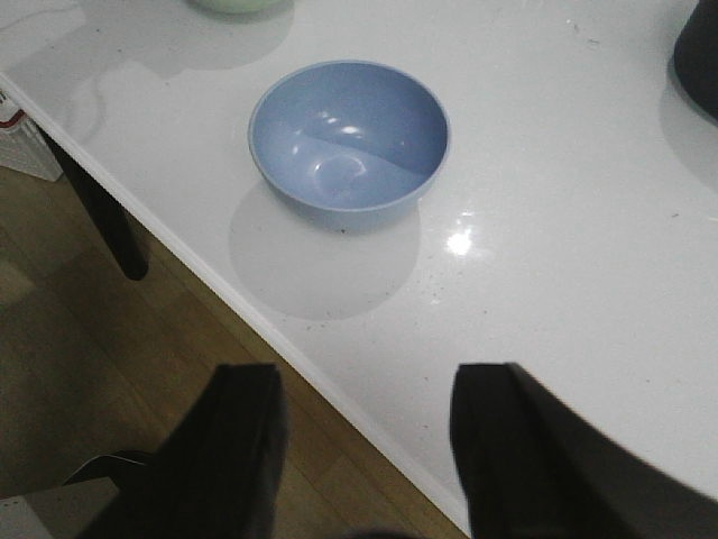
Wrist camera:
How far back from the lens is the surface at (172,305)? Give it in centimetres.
About 121 centimetres.
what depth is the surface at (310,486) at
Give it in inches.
About 41 inches.
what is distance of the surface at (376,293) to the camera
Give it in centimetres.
About 37 centimetres.
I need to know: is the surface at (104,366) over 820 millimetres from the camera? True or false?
True.
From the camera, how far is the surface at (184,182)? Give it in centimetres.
About 42 centimetres.
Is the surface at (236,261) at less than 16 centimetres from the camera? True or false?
False.
